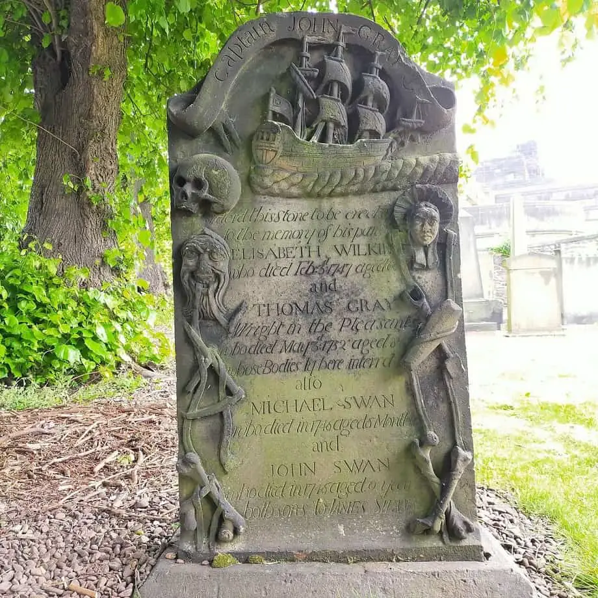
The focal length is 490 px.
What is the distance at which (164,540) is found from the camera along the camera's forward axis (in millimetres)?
2742

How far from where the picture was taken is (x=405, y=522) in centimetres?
251

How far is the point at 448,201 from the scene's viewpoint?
8.47 ft

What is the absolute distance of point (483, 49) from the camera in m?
5.34

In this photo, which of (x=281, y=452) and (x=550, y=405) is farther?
(x=550, y=405)

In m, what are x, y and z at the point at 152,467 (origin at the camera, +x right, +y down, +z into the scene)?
(-1.17, 1.34, 3.93)

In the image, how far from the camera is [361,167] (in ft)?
8.52

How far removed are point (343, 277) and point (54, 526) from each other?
2.27m

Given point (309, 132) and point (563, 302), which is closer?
point (309, 132)

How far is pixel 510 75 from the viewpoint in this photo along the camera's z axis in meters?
4.88

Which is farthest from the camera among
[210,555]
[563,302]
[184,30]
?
[563,302]

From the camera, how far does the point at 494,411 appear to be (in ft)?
17.9

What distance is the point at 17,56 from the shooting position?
19.3ft

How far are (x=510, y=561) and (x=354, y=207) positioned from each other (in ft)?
6.29

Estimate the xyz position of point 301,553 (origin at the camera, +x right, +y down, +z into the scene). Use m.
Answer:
(0.01, 1.26, 2.44)

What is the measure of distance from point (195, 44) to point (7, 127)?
270 cm

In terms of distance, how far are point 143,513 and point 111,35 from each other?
511 centimetres

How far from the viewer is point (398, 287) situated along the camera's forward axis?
260 cm

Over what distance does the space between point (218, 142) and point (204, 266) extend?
0.67 m

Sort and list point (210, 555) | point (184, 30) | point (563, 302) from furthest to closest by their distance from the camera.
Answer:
point (563, 302) > point (184, 30) > point (210, 555)

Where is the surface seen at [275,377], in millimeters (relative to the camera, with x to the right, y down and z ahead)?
(-124, 411, 2578)

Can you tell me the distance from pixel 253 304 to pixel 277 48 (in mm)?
1401
